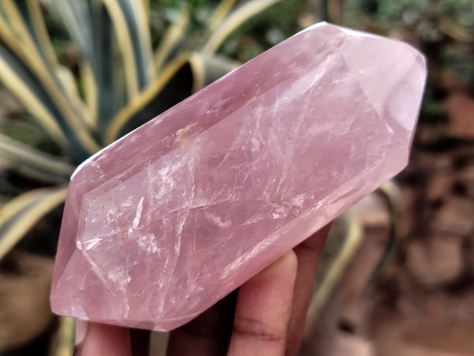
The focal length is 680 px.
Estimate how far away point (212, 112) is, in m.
0.194
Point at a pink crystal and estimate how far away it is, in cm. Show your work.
Position in the image: (235, 178)
Endpoints: (51, 301), (418, 54)
Apparent span = sqrt((418 - 51)^2 + (301 - 54)^2) = 442 px
True span ≈ 12.5 cm
Depth = focal length * true span / apparent span = 680 * 12.5 / 442 = 19.2 cm
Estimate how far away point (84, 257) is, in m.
0.189
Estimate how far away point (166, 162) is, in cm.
19.1
